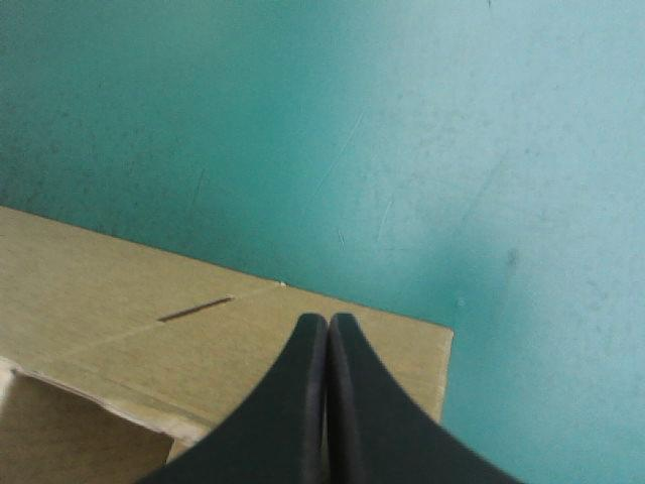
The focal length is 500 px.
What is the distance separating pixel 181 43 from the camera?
32.8 cm

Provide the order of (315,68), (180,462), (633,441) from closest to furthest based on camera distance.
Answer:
(180,462), (633,441), (315,68)

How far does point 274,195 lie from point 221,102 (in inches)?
2.78

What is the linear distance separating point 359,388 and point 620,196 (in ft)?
0.745

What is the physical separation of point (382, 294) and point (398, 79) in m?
0.124

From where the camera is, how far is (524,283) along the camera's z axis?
0.866ft

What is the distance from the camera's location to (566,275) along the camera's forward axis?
259 millimetres

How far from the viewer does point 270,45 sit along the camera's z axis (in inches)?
12.24

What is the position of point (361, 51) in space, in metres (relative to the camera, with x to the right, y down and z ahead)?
(0.024, -0.098, 0.295)

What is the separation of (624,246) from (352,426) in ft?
0.763

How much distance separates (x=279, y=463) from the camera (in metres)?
0.063

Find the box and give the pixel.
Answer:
[121,292]

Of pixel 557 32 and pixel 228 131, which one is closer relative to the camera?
pixel 557 32

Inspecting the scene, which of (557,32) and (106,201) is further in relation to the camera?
(106,201)

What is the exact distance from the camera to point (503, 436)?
26.2 cm

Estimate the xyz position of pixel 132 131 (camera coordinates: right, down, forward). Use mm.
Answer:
(-126, -58, 334)

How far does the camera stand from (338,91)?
297 millimetres

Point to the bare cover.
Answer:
(272, 333)

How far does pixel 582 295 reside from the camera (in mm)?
256
